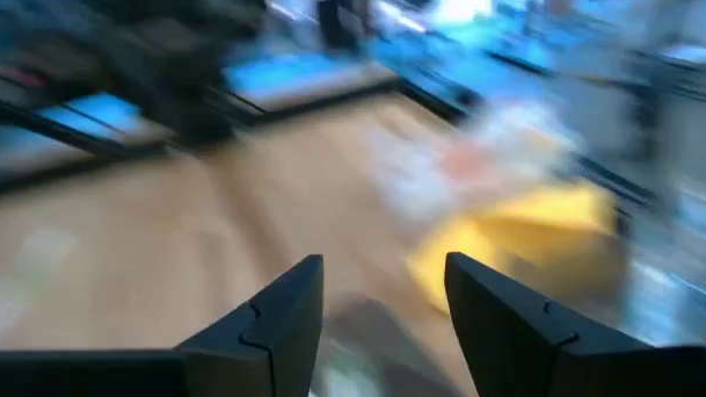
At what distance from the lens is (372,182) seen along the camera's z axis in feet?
1.619

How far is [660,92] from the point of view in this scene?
1.691 meters

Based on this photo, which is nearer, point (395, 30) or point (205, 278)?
point (205, 278)

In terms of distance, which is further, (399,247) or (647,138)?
(647,138)

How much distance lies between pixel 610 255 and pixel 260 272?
339 millimetres

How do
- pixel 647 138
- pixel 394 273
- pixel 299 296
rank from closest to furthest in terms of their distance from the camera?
pixel 299 296 → pixel 394 273 → pixel 647 138

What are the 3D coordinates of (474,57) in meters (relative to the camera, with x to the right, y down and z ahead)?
(1.117, -1.293, 3.434)

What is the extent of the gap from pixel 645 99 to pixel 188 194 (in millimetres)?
2034

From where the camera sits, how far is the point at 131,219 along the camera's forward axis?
473mm

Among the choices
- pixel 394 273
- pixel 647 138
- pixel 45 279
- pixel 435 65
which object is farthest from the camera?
pixel 435 65

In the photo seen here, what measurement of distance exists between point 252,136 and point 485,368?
1.967ft

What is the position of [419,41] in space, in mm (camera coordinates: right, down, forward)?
(642, -1527, 3643)

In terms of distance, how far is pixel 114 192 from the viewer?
52.7 centimetres

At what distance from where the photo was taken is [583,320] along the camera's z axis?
0.213ft

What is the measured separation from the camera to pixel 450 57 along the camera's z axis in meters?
3.495

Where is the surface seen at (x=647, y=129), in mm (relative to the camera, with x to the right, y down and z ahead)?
(1333, -312, 1675)

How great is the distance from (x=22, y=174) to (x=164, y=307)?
0.391m

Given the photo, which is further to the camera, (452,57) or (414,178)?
(452,57)

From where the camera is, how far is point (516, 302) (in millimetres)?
72

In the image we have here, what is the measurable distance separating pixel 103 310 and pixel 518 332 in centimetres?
41.0

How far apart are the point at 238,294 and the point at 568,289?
1.007 ft

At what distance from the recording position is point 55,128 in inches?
20.82

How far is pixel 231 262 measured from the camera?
0.400 m
